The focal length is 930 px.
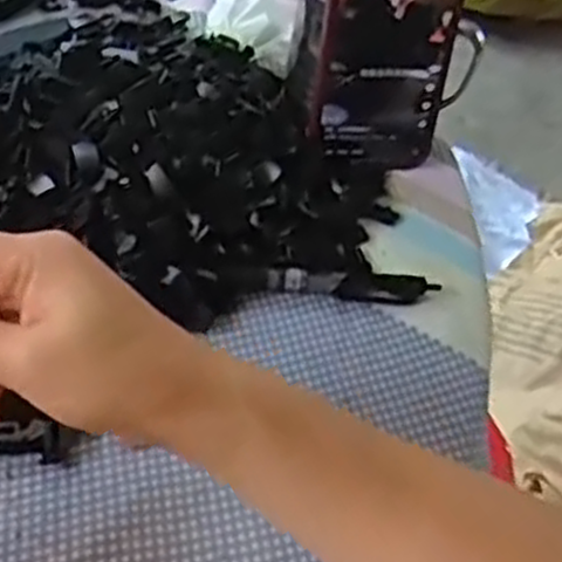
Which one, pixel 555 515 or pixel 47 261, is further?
pixel 555 515

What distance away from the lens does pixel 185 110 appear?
517mm

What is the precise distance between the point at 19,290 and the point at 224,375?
76 mm

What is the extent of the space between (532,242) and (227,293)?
1.364 m

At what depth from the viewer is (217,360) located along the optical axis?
31.9cm

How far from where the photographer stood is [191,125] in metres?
0.510

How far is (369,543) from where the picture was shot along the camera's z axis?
0.340 m

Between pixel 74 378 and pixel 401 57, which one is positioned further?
pixel 401 57

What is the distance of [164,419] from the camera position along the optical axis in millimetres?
312

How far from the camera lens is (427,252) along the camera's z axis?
20.82 inches

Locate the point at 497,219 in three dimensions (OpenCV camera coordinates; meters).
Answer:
(0.407, -0.117, 1.796)

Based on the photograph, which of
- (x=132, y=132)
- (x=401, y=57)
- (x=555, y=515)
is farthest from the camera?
(x=401, y=57)

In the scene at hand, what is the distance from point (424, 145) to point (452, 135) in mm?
1746

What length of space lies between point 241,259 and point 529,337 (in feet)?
3.986

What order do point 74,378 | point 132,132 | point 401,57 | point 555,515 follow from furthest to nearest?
1. point 401,57
2. point 132,132
3. point 555,515
4. point 74,378

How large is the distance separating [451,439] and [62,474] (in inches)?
7.35

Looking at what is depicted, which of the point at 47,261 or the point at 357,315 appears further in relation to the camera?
the point at 357,315

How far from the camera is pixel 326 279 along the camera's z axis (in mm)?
493

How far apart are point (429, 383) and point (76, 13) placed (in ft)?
1.259

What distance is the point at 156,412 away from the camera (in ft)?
1.022

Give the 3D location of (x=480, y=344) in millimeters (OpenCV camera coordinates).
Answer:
(104, 33, 496)

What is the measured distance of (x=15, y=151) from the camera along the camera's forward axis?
1.576 ft

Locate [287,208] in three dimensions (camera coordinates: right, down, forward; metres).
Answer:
(0.003, -0.040, 0.511)
